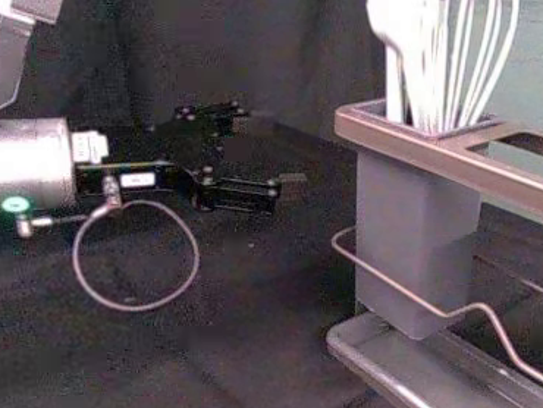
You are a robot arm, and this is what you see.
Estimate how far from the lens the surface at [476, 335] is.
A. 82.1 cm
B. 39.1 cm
B
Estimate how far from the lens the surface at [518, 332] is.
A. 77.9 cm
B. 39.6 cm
B
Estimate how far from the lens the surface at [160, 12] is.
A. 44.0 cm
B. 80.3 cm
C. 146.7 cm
B
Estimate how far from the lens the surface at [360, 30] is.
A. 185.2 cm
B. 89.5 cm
B
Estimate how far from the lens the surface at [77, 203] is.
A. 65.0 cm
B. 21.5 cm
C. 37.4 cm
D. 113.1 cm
C
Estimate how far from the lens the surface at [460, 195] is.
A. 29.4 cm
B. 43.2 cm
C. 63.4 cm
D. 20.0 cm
A
